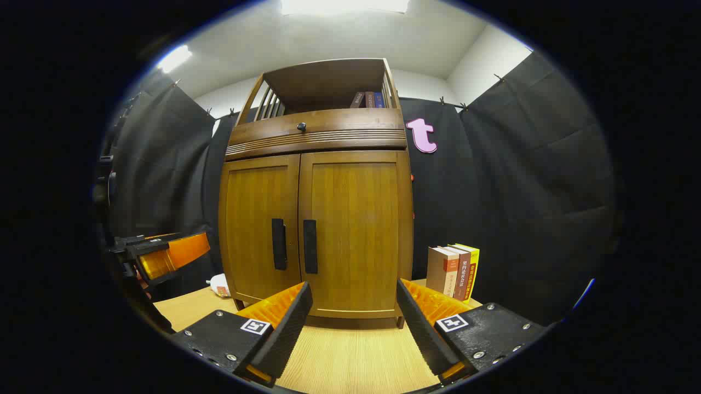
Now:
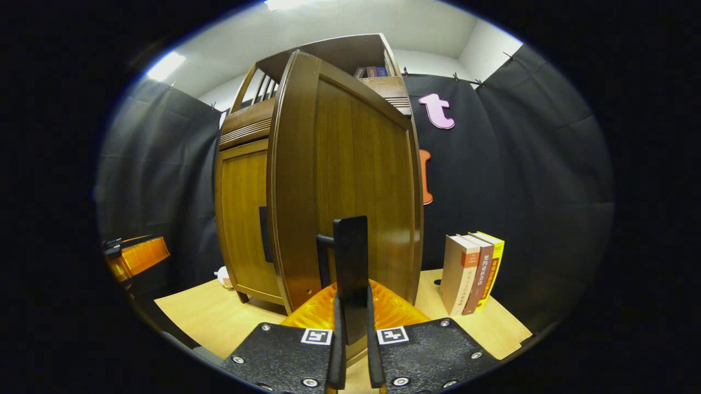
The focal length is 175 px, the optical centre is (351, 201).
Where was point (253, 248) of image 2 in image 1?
[258, 256]
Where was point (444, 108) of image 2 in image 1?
[429, 133]
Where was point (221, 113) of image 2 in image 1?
[215, 120]
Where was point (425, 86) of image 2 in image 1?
[413, 110]
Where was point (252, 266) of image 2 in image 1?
[256, 274]
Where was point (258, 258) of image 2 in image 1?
[264, 265]
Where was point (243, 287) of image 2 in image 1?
[243, 295]
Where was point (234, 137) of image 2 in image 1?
[242, 150]
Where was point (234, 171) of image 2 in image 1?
[241, 182]
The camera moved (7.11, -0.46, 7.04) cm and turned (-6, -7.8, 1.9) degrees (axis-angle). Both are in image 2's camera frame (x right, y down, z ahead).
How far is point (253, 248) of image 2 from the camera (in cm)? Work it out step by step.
Match in image 1: (258, 256)
Lens distortion: too large to triangulate
Estimated depth ≈ 42.4 cm
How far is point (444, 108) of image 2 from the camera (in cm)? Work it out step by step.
Match in image 1: (429, 133)
Lens distortion: too large to triangulate
Estimated depth ≈ 84.5 cm
